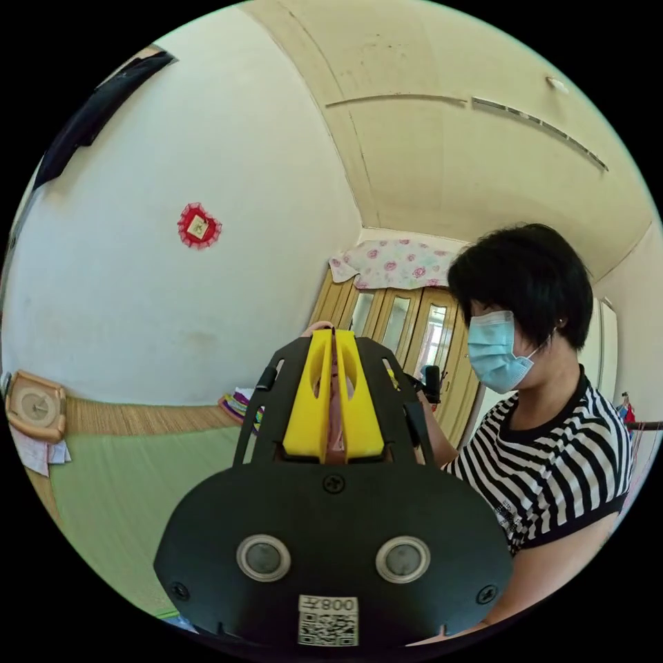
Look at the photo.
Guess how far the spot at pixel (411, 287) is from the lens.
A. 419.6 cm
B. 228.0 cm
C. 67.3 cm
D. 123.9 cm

B

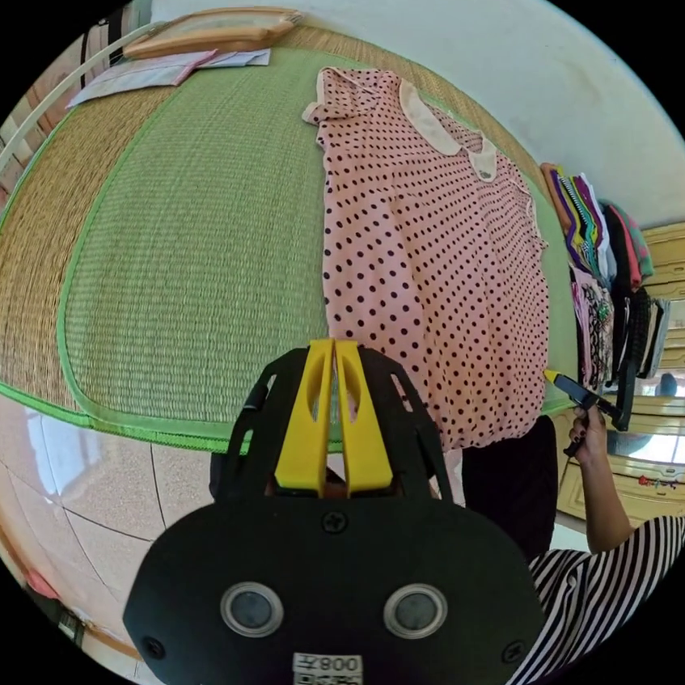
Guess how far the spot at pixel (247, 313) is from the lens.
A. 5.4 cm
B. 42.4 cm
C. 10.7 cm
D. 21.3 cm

D

